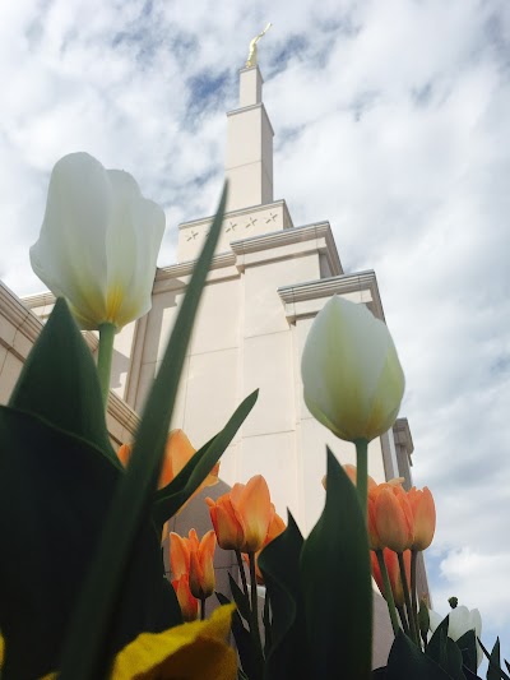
How far away from the viewer does the long green leaf near column 133, row 494 sit? Use cm. Answer in JSON. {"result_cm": 28.3}
